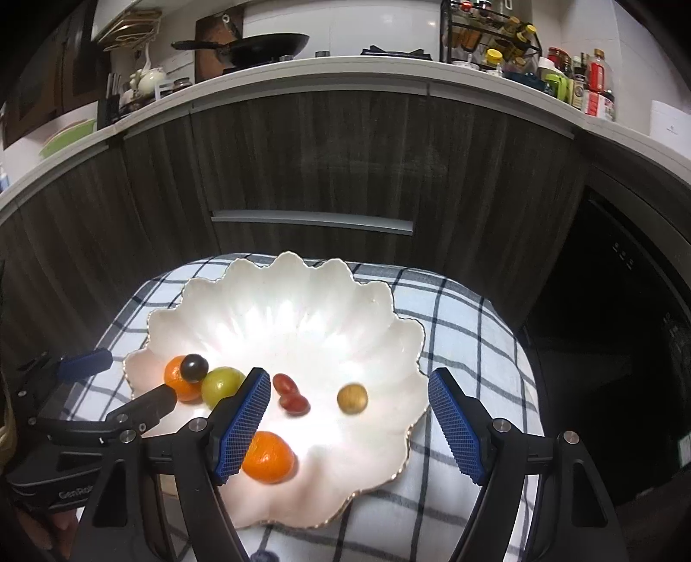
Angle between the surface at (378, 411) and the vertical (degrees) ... 45 degrees
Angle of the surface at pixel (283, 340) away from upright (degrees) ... 85 degrees
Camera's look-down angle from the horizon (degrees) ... 39 degrees
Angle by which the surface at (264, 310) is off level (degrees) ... 45 degrees
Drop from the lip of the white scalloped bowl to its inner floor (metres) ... 0.062 m
